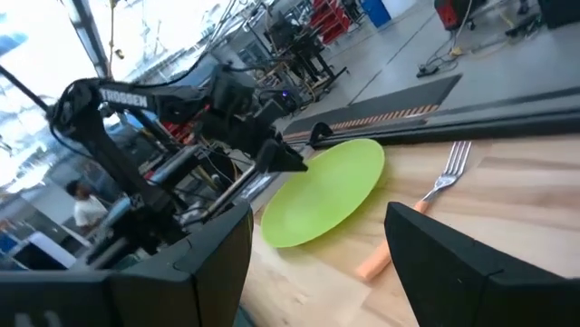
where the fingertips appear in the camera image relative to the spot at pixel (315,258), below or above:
above
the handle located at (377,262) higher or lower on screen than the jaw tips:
lower
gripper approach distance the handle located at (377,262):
15.3 cm
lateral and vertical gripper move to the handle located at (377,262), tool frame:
7.4 cm to the right and 14.2 cm down
